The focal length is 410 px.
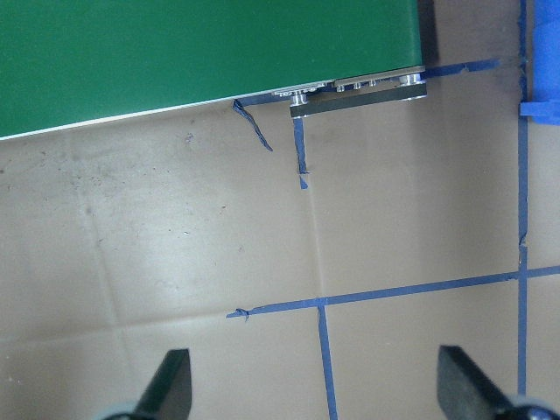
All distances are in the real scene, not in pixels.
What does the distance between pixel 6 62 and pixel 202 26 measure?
0.578 ft

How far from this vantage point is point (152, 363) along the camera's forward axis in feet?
1.658

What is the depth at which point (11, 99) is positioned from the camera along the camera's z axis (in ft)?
1.180

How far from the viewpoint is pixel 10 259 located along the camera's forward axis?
1.550ft

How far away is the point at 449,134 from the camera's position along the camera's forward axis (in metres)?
0.436

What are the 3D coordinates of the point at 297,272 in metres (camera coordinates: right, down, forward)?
(0.019, 0.073, 0.475)

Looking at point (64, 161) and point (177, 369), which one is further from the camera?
point (64, 161)

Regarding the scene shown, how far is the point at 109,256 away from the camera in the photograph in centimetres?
47.1

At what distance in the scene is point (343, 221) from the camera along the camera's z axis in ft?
1.510

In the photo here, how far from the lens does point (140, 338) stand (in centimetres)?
49.7

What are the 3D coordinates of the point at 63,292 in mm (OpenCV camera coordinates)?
(-259, 98, 483)

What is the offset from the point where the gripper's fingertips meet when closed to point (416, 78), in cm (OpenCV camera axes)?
(10.5, -17.2, 19.3)

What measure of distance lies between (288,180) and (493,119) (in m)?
0.228

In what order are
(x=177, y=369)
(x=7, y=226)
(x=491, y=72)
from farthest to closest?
(x=7, y=226) → (x=491, y=72) → (x=177, y=369)

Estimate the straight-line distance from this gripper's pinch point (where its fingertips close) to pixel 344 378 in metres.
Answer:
0.387

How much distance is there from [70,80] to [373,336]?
42.3cm

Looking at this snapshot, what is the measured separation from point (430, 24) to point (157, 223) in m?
0.358

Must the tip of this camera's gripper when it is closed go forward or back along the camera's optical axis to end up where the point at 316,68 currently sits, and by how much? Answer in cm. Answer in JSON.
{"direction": "forward", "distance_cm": 19.2}

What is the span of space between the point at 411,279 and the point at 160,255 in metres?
0.294

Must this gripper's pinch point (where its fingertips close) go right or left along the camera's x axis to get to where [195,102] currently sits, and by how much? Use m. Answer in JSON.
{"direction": "left", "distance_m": 0.088}

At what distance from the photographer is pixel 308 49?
350mm

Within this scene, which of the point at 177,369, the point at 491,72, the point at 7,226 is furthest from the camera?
the point at 7,226

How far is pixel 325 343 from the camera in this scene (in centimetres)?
49.8

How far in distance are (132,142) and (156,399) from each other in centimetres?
37.2

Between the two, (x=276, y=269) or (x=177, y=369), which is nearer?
(x=177, y=369)

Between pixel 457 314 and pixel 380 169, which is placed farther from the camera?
pixel 457 314

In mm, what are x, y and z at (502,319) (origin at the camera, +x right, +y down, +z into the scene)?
(266, 133, 490)
